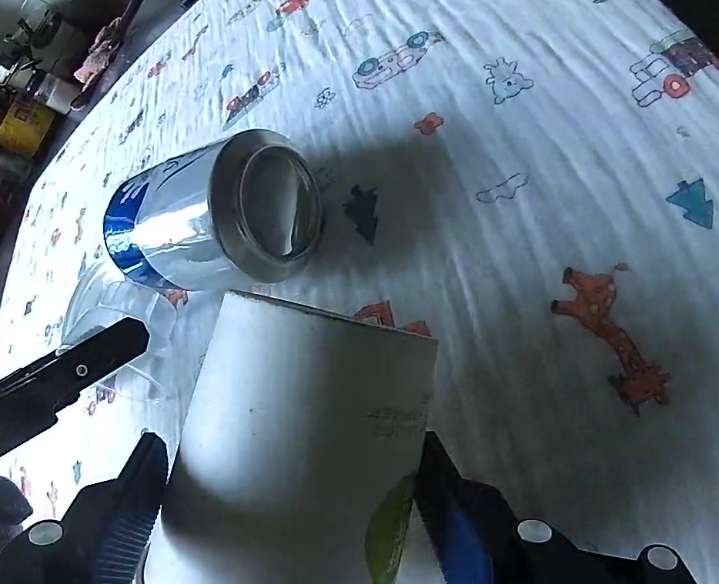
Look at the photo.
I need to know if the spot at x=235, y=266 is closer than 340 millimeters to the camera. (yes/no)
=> Yes
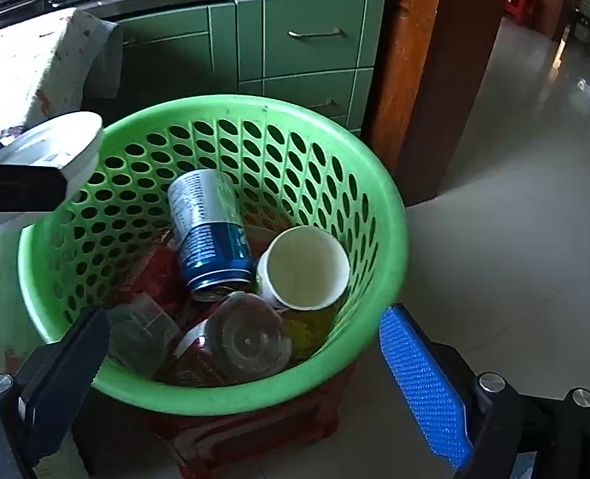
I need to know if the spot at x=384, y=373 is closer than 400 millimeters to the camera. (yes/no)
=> No
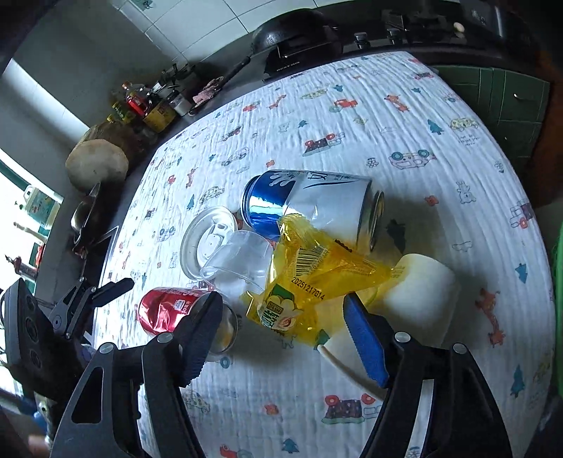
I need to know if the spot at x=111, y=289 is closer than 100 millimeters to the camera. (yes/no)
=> No
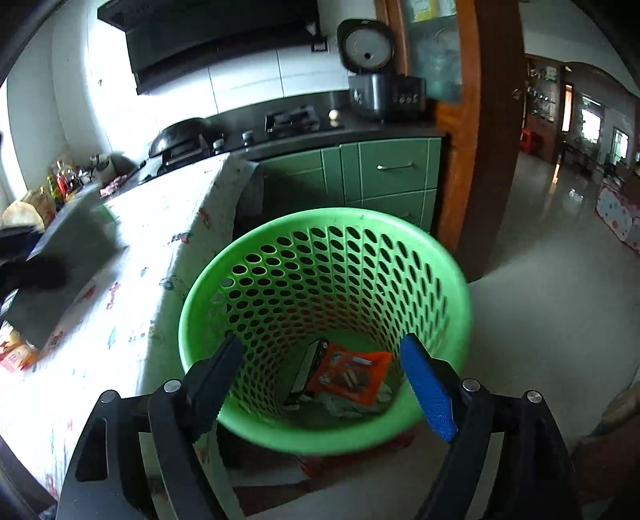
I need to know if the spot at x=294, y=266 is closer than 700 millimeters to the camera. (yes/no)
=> Yes
